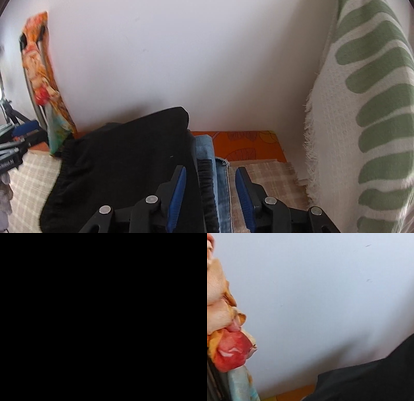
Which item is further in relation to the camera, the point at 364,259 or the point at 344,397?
the point at 364,259

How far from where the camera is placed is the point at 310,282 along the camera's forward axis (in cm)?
21.9

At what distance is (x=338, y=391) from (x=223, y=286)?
0.18 m

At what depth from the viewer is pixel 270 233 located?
172mm

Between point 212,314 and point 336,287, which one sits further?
point 336,287

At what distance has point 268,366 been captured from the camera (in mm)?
246

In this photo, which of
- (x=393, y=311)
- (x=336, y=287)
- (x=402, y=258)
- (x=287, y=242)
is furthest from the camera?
(x=393, y=311)

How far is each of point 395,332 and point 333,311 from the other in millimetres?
184

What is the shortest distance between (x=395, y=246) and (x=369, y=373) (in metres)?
0.20

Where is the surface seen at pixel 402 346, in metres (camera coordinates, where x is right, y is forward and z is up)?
(0.143, 0.252, -0.038)

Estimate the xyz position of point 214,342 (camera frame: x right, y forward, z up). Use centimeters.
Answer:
(-6.9, 11.7, -1.5)

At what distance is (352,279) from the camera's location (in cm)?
24.5

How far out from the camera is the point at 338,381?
8.84 inches

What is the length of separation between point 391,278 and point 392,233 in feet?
0.26

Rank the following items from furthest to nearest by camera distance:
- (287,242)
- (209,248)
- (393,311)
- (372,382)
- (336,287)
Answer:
(393,311) → (336,287) → (372,382) → (287,242) → (209,248)

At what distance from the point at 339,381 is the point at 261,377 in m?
0.11

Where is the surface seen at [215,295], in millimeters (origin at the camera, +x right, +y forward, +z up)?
(-63, 110, 18)

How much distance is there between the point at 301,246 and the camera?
0.636 feet

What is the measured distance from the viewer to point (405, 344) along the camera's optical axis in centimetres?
25.2

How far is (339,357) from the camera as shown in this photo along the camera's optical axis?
12.05 inches

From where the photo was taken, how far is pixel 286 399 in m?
0.27

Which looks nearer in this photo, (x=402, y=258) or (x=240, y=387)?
(x=240, y=387)

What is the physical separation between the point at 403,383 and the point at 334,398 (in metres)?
0.09
